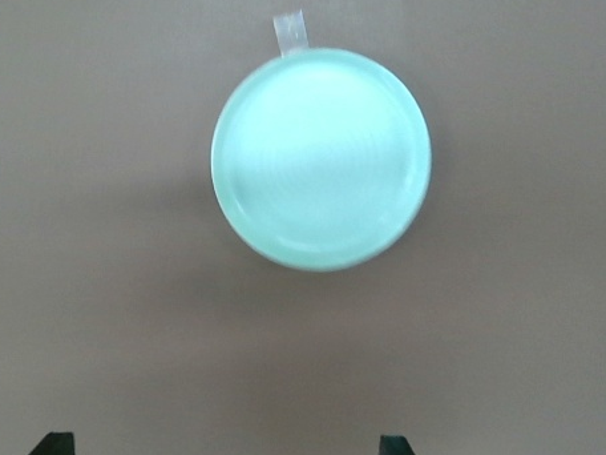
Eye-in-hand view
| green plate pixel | (320, 157) |
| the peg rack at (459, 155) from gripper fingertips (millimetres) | not visible |
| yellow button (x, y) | not in view |
